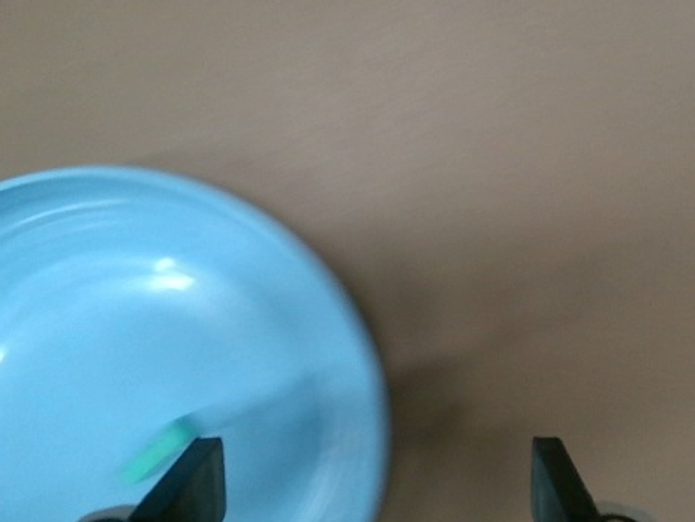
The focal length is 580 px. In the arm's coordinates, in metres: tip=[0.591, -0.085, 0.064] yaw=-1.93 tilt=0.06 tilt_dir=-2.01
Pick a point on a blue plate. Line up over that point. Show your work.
Blue plate: pixel (113, 302)
Spot straight below the gripper: (379, 387)
Gap right in the picture ≈ -0.102 m
Gap up in the picture ≈ 0.032 m
Picture right, in the arm's axes = (cos(yaw), sin(yaw)) = (cos(-1.93), sin(-1.93)) = (-0.352, -0.936)
Picture up, in the arm's axes = (-sin(yaw), cos(yaw)) = (0.936, -0.352)
Move = gap right · picture right + gap up · picture up = -0.102 · (-0.352, -0.936) + 0.032 · (0.936, -0.352) = (0.066, 0.084) m
New position = tip + move = (0.591, -0.085) + (0.066, 0.084) = (0.657, -0.001) m
Distance to move = √(0.066² + 0.084²) = 0.107 m
Lined up before the move (within 0.02 m)? 0.107 ≥ 0.02, so no
